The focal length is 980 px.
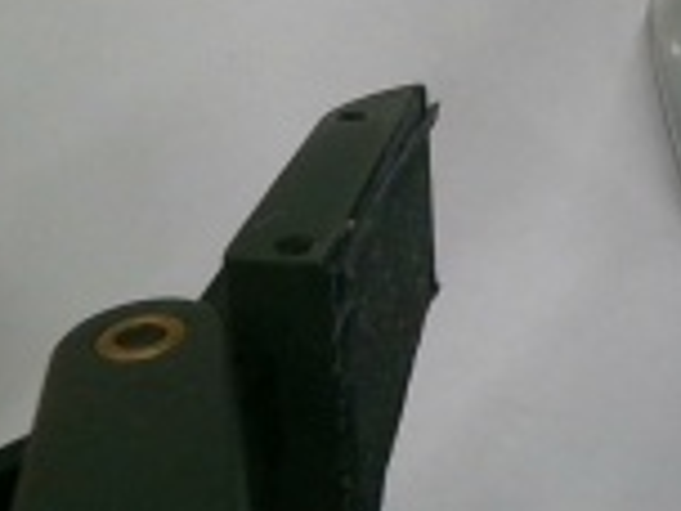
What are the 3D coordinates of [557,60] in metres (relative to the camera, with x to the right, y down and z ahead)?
(0.047, -0.042, 0.205)

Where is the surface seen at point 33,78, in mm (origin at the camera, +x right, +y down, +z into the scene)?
(-57, -35, 204)

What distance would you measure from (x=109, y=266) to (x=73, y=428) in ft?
0.417

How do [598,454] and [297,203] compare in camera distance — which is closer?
[297,203]

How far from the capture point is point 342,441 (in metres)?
0.079

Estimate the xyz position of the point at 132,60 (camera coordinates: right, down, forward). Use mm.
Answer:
(-40, -39, 205)

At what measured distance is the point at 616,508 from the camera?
0.176m

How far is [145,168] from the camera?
0.650 ft

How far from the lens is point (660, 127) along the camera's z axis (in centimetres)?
20.1

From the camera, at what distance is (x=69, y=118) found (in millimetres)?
201

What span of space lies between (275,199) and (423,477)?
106 mm

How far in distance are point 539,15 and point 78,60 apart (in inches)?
3.72

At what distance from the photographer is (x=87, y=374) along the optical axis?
2.86 inches

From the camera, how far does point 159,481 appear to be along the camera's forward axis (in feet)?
0.203

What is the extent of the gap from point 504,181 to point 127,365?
13.4 centimetres

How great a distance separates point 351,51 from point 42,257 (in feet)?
0.229

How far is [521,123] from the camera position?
0.201 metres

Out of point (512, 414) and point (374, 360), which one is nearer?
point (374, 360)

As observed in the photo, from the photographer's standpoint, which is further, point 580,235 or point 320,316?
point 580,235

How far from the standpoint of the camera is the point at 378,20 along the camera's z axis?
20.9cm
